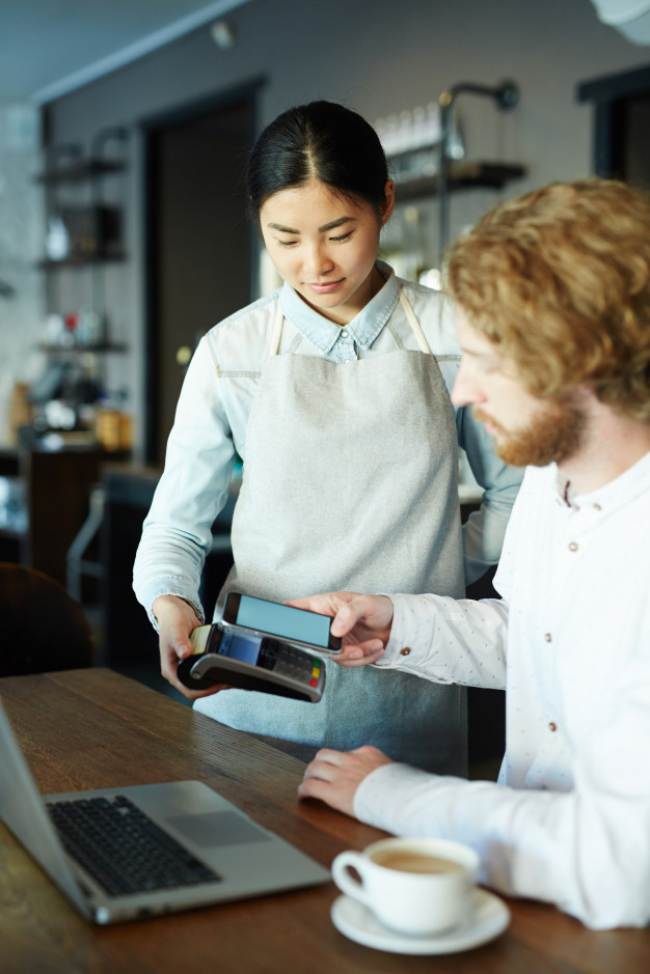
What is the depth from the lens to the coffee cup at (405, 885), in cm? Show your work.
Edge pixels: (331, 870), (478, 873)
Real size across the view ≈ 11.1 cm
Size in pixels = √((478 - 331)² + (873 - 870)²) = 147 px
Focal length ≈ 1060 px
Distance = focal length · real size / size in pixels = 1060 · 11.1 / 147 = 80.0 cm
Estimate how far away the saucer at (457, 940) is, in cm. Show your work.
Edge pixels: (334, 927), (509, 921)
Real size across the view ≈ 13.6 cm
Size in pixels = √((509 - 334)² + (927 - 921)²) = 175 px
Distance = focal length · real size / size in pixels = 1060 · 13.6 / 175 = 82.4 cm
